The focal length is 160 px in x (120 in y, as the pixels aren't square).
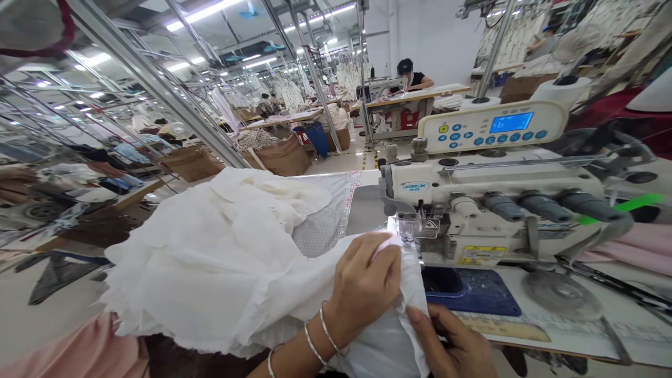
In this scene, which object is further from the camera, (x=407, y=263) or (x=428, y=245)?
(x=428, y=245)

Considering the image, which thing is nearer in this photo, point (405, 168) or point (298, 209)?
point (405, 168)

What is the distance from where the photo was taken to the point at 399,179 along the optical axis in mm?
197

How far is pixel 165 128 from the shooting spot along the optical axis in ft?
9.79

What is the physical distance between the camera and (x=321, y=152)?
220.5 centimetres

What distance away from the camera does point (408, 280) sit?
0.20 m

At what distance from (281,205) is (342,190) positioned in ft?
0.68

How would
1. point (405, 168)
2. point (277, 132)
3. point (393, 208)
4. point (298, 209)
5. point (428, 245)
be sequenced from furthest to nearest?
point (277, 132) > point (298, 209) > point (428, 245) > point (393, 208) > point (405, 168)

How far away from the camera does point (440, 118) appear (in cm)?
20.8

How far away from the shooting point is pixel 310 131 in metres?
1.95

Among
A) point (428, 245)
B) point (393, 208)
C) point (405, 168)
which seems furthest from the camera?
point (428, 245)

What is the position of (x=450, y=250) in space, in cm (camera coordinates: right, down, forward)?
(15.0, 11.7, 23.0)

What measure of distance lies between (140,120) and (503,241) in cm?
668.4

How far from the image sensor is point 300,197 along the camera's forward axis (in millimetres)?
519

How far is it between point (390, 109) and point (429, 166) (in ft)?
7.16

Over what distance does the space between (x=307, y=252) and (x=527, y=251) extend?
15.39 inches

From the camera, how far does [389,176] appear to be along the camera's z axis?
199mm

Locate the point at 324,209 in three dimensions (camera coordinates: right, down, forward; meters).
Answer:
(-0.057, 0.085, 0.487)

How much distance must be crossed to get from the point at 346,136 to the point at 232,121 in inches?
88.99

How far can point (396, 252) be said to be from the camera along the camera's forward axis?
19.6 centimetres

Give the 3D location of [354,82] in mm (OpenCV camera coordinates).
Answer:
(228, -2998, 3511)

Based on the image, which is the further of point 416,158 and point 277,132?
point 277,132

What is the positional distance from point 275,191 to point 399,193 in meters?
0.40
